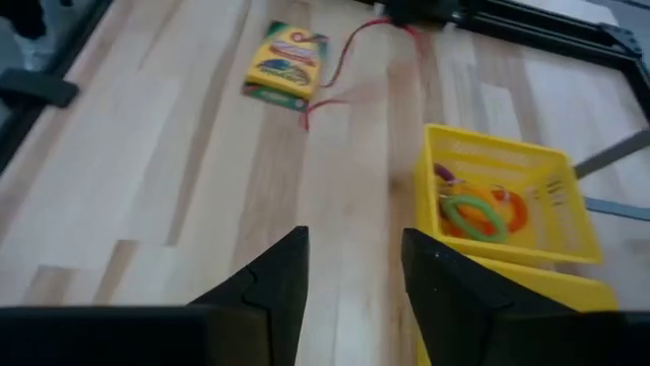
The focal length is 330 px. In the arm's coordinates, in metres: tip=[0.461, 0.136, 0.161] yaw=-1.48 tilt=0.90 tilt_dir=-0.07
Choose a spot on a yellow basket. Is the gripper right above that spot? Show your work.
Yellow basket: pixel (489, 161)
Going straight down, the gripper lands at: (294, 316)
Offset right in the image ≈ 0.185 m
Offset up in the image ≈ 0.148 m
Image right, in the arm's axes = (cos(yaw), sin(yaw)) = (cos(-1.48), sin(-1.48)) = (0.091, -0.996)
Image up, in the arm's axes = (-sin(yaw), cos(yaw)) = (0.996, 0.091)
Move = offset right * image right + offset up * image up = 0.185 * (0.091, -0.996) + 0.148 * (0.996, 0.091) = (0.164, -0.171) m
New position = tip + move = (0.461, 0.136) + (0.164, -0.171) = (0.625, -0.035) m
Length of the move = sqrt(0.164^2 + (-0.171)^2) = 0.237 m
Lined up (within 0.02 m)? 0.237 >= 0.02, so no
